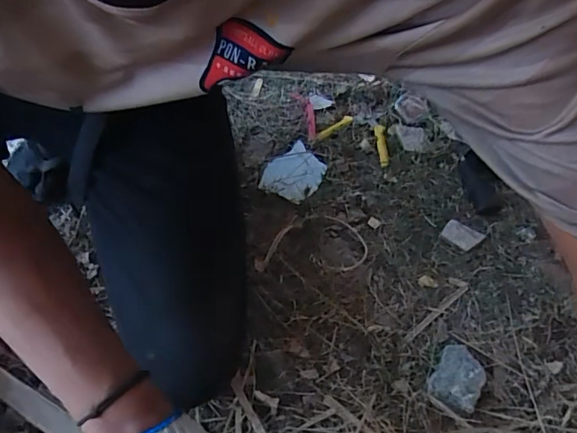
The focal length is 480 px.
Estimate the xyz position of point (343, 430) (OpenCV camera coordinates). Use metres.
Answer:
(0.064, 0.249, 0.560)

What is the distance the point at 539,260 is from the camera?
2.231ft

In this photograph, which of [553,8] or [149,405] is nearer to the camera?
[553,8]

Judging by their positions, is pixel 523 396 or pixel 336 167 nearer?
pixel 523 396

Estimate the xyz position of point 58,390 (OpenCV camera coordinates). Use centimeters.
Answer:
(-16.4, 12.4, 34.3)

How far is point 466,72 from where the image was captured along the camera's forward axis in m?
0.269

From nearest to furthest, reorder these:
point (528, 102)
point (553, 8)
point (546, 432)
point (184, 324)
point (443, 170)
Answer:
point (553, 8), point (528, 102), point (184, 324), point (546, 432), point (443, 170)

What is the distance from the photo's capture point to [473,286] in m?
0.658

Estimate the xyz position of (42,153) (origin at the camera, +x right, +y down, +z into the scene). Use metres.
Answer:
(-0.372, -0.095, 0.725)

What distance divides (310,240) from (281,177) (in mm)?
117

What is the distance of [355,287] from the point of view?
0.661 meters

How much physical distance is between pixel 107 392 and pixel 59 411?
28.6 cm

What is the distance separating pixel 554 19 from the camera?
0.724 feet

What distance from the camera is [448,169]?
2.562ft

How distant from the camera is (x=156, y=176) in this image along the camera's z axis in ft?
1.701

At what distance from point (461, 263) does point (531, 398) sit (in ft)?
0.620

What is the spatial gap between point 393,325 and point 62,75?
48.8 centimetres

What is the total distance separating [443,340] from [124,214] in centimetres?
42.1

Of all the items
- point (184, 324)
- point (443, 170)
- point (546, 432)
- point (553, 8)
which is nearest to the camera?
point (553, 8)

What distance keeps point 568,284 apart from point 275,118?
0.519 metres

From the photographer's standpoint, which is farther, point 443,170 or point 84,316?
point 443,170

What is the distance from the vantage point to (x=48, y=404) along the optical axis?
56.9cm

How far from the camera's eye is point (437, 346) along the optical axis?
611mm
